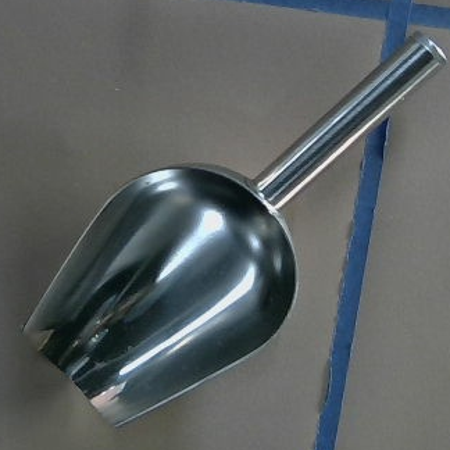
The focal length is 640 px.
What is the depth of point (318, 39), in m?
0.319
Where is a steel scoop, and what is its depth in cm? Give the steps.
Location: (178, 281)
Opposite edges: (75, 382), (423, 35)
Apparent size = sqrt((423 - 75)^2 + (382 - 35)^2) = 491 px
Actual size: about 23.3 cm
Depth = focal length * actual size / apparent size = 640 * 23.3 / 491 = 30.4 cm
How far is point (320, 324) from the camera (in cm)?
33.2
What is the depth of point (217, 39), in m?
0.323
